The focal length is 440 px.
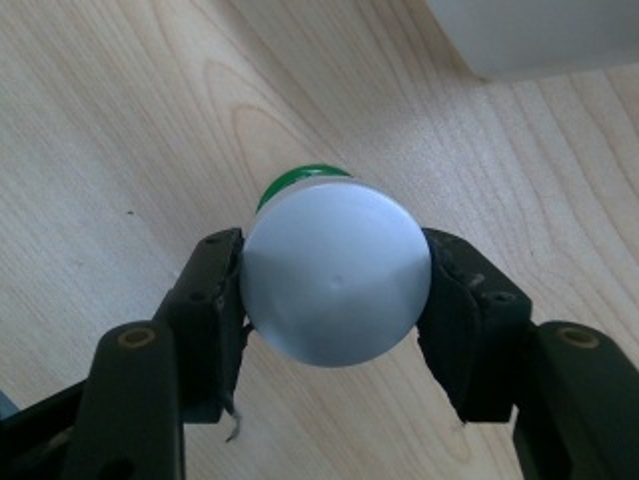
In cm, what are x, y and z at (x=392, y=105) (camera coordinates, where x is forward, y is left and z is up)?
(13.3, -2.2, 4.1)

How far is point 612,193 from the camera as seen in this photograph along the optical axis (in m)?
0.15

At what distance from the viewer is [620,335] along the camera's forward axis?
0.526ft

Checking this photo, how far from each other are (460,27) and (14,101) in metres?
0.13

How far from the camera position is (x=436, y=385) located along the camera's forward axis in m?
0.16

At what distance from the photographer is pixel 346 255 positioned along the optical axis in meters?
0.08

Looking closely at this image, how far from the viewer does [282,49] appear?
0.13m

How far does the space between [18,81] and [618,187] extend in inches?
7.44

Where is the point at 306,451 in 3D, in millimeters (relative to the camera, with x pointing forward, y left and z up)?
(161, 5, -78)

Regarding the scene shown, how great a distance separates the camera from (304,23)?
4.93 inches

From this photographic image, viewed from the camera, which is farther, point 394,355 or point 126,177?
point 394,355

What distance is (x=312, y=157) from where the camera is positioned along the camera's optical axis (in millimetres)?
135

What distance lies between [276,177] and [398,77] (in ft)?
0.15

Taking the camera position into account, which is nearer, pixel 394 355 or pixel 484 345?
pixel 484 345

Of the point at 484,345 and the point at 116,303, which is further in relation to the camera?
the point at 116,303

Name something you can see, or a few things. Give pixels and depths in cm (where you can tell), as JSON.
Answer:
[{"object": "green band", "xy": [298, 177]}, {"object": "light wooden table", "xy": [52, 159], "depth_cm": 12.8}]

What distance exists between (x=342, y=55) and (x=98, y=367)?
10.7cm

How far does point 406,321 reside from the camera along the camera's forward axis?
86 mm
